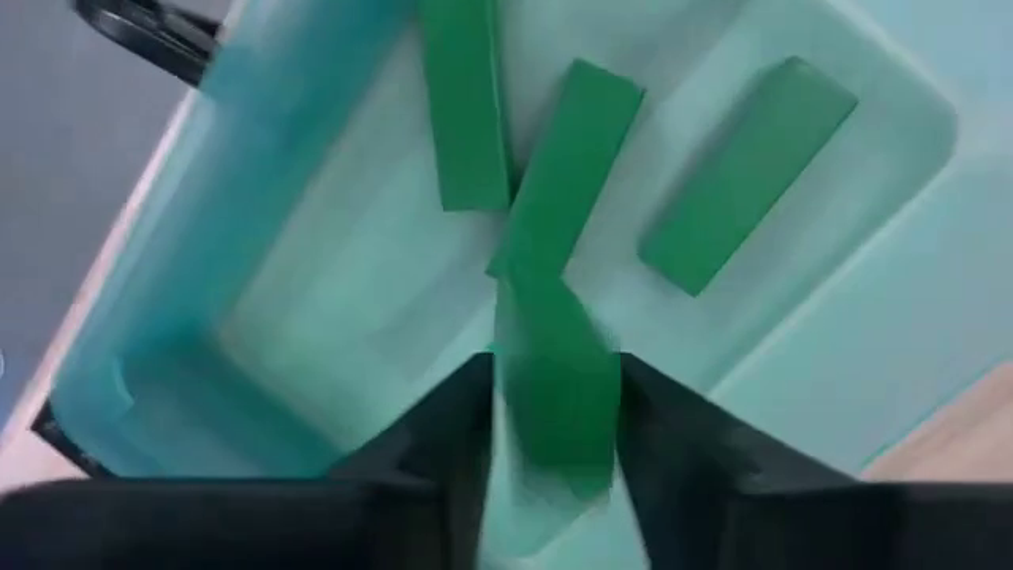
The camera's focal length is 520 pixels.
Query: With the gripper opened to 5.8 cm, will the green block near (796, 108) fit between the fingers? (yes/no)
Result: Yes.
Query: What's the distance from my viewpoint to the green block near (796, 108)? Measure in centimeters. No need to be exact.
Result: The camera is 15 cm from the green block near (796, 108).
